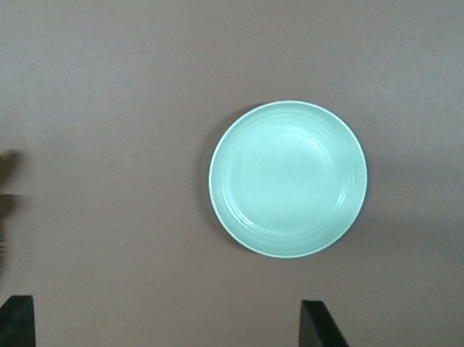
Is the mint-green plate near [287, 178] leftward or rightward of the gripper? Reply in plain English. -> Looks like right.
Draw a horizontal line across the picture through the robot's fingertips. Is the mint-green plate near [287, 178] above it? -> Yes.
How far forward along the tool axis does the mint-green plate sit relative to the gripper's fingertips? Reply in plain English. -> 424 mm in the pointing direction.
